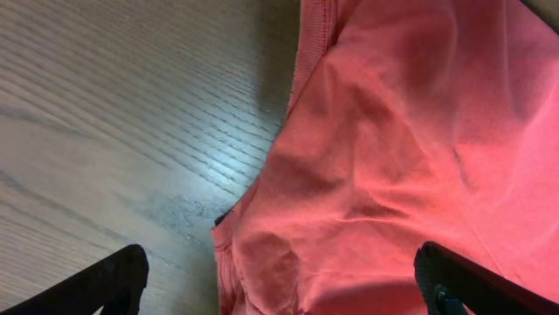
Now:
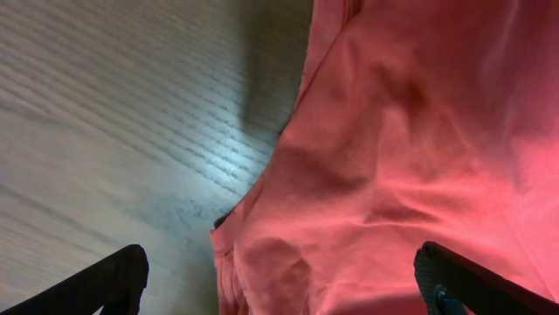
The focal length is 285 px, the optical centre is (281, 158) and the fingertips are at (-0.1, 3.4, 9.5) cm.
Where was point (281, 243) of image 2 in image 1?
[273, 237]
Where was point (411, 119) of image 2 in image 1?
[380, 130]
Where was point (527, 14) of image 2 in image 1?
[465, 49]
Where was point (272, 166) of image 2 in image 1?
[265, 170]
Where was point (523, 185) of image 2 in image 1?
[472, 185]
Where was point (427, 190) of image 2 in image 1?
[396, 190]
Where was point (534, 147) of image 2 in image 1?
[477, 154]
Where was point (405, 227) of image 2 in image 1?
[379, 222]
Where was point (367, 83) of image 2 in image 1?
[344, 100]
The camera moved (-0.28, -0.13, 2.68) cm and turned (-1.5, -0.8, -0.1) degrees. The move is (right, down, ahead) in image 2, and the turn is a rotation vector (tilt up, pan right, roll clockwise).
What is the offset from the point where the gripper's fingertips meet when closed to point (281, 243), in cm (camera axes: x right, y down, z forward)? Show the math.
Match in image 1: (273, 237)
Lens distortion: small
Without the rotation = (273, 237) rotated by (1.5, 0.8, 0.1) degrees = (277, 229)
Shift in y = 229 - 243 = -14 px
Pixels from centre = 229 - 158 = 71 px
Depth = (focal length * move down - pixels from centre * move ahead) / shift = (285 * (-0.13) - 71 * 2.68) / (-14) = (-37.05 - 190.28) / (-14) = -227.33 / (-14) = 16.2 cm
Right of the camera = (x - centre x) * depth / focal length = (281 - 281) * 16.2 / 285 = 0.0 cm
Down from the camera = (y - centre y) * depth / focal length = (243 - 158) * 16.2 / 285 = 4.8 cm
From the fingertips = (right, down, depth) - fingertips = (0.0, 4.8, 16.2) - (-0.1, 3.4, 9.5) = (0.1, 1.4, 6.7) cm
Would closing now pinch that exact spot? no
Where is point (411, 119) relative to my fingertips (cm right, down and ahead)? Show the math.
Match in image 1: (380, 130)
Lens distortion: small
Without the rotation = (380, 130) rotated by (1.5, 0.8, 0.1) degrees = (385, 122)
Shift in x = 385 - 411 = -26 px
Pixels from centre = 385 - 281 = 104 px
Depth = (focal length * move right - pixels from centre * move ahead) / shift = (285 * (-0.28) - 104 * 2.68) / (-26) = (-79.8 - 278.72) / (-26) = -358.52 / (-26) = 13.8 cm
Right of the camera = (x - centre x) * depth / focal length = (411 - 281) * 13.8 / 285 = 6.3 cm
Down from the camera = (y - centre y) * depth / focal length = (119 - 158) * 13.8 / 285 = -1.9 cm
From the fingertips = (right, down, depth) - fingertips = (6.3, -1.9, 13.8) - (-0.1, 3.4, 9.5) = (6.4, -5.3, 4.3) cm
Would closing now pinch that exact spot? no
